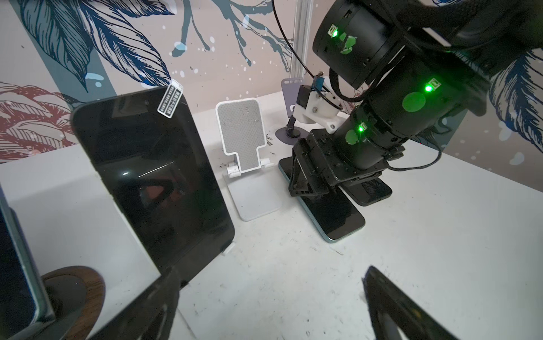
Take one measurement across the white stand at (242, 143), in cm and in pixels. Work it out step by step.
True size ≈ 15.4 cm
Endpoints: (233, 101), (258, 216)
Size in the image = √((258 − 233)² + (216 − 101)²) = 118 px
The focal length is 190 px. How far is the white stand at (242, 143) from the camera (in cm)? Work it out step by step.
Depth = focal length × true size / size in the image = 190 × 15.4 / 118 = 24.8 cm
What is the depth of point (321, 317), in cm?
18.6
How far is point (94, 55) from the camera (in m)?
0.39
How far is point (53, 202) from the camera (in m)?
0.28
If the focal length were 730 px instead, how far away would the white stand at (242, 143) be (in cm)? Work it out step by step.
Depth = focal length × true size / size in the image = 730 × 15.4 / 118 = 95.3 cm
